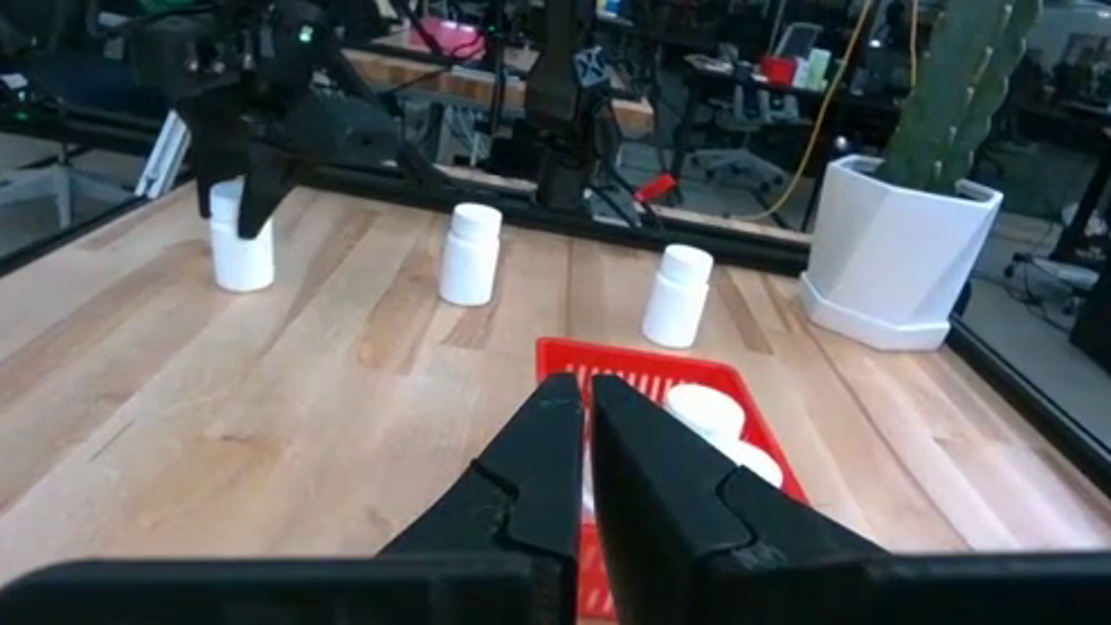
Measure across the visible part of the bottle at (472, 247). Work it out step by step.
Actual size ≈ 7.7 cm
Edge pixels: (464, 305), (478, 205)
Size in pixels = √((478 - 464)² + (305 - 205)²) = 101 px
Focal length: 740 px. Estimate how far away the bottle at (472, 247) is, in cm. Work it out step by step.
Distance = focal length · actual size / size in pixels = 740 · 7.7 / 101 = 56.4 cm
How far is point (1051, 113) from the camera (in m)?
3.585
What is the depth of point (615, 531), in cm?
8.8
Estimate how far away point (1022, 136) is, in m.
3.714
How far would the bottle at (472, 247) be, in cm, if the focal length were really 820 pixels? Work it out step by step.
Distance = focal length · actual size / size in pixels = 820 · 7.7 / 101 = 62.5 cm
